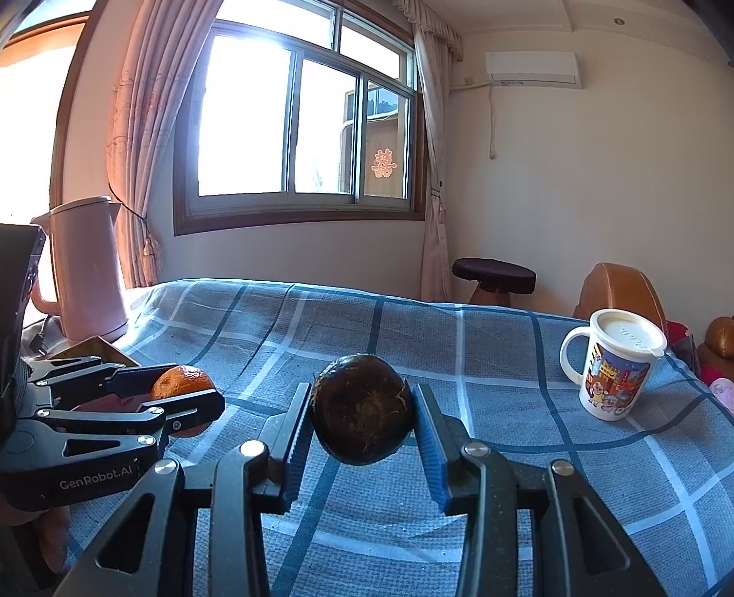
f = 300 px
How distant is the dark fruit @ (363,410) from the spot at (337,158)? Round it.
1.8 m.
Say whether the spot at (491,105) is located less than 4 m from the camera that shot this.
Yes.
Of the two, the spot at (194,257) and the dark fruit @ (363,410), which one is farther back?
The spot at (194,257).
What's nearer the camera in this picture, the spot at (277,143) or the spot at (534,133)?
The spot at (277,143).
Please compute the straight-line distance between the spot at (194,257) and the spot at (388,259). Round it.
1.3 m.
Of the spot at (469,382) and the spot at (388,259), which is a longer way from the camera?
The spot at (388,259).
